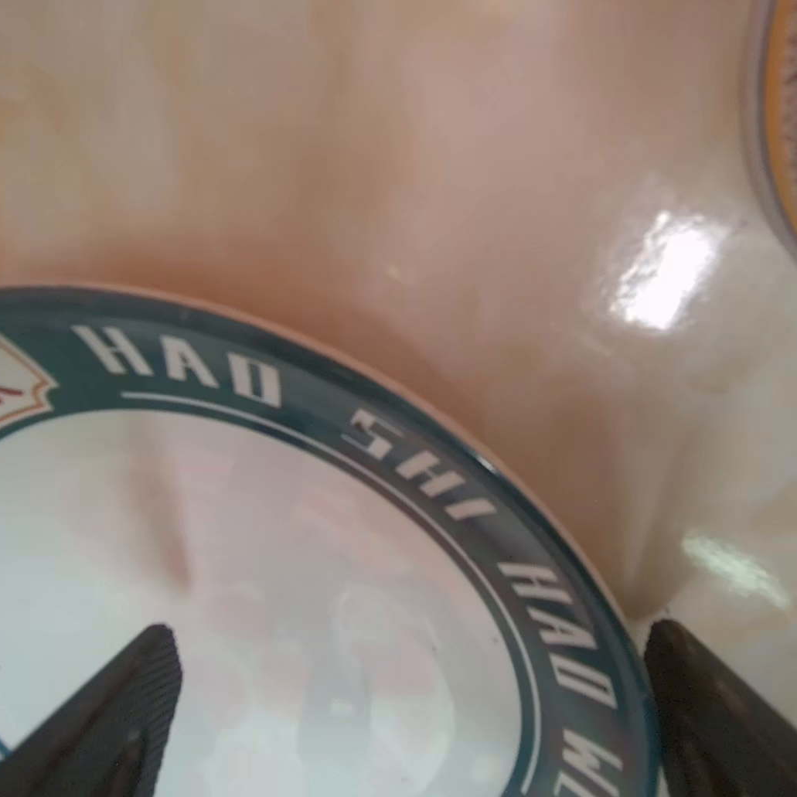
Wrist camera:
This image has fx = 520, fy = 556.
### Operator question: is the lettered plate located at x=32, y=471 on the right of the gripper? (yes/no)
No.

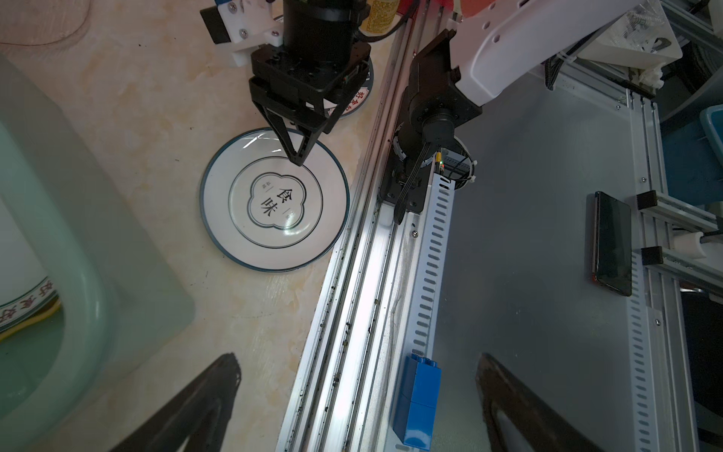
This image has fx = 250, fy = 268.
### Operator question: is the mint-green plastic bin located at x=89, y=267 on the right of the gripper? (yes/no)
No.

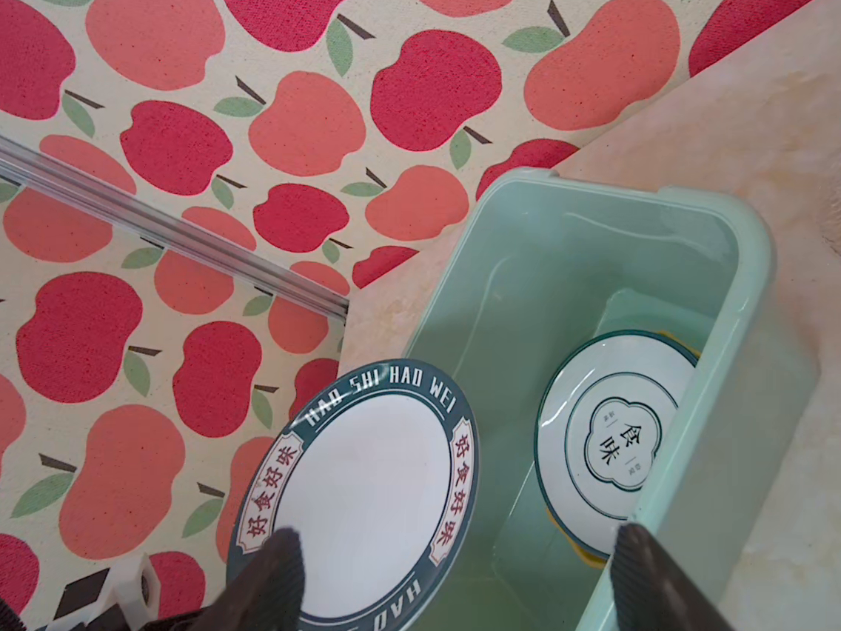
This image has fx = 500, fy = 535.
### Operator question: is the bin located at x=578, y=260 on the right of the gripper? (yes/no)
Yes.

